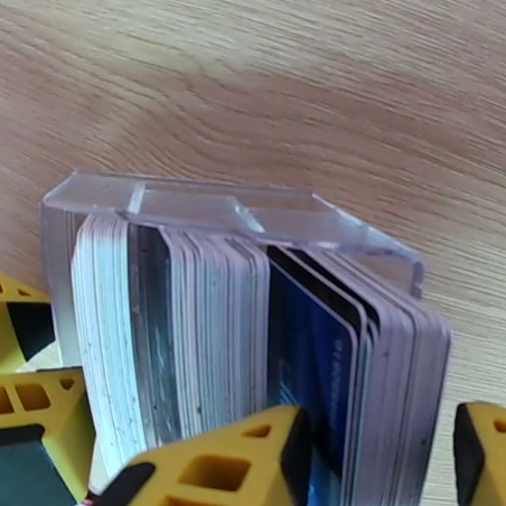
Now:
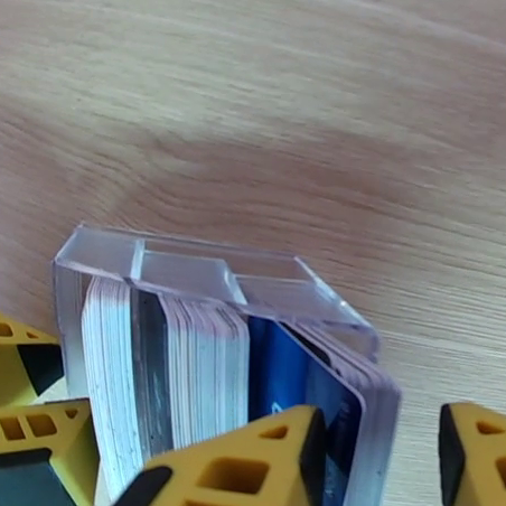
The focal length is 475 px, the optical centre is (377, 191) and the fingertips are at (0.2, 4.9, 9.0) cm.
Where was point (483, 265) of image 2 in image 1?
out of view
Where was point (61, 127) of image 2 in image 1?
[90, 49]
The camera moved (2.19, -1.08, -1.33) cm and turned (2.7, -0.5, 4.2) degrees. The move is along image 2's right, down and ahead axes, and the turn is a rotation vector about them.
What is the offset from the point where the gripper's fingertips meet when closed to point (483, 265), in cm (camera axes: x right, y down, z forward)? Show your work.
Match in image 1: out of view, so can't triangulate
Estimated depth ≈ 17.5 cm
Right of the camera = (x − centre x) × depth / focal length = (483 − 377) × 17.5 / 475 = 3.9 cm
Down from the camera = (y − centre y) × depth / focal length = (265 − 191) × 17.5 / 475 = 2.7 cm
Offset = (right, down, depth) − fingertips = (3.9, 2.7, 17.5) − (0.2, 4.9, 9.0) = (3.7, -2.2, 8.5) cm
Would closing now pinch that exact spot? no
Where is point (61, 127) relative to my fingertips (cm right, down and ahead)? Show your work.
Match in image 1: (90, 49)
Lens distortion: too large to triangulate
Estimated depth ≈ 15.4 cm
Right of the camera ≈ -12.6 cm
Down from the camera ≈ -2.6 cm
Offset = (right, down, depth) − fingertips = (-12.6, -2.6, 15.4) − (0.2, 4.9, 9.0) = (-12.8, -7.5, 6.4) cm
Would closing now pinch that exact spot? no
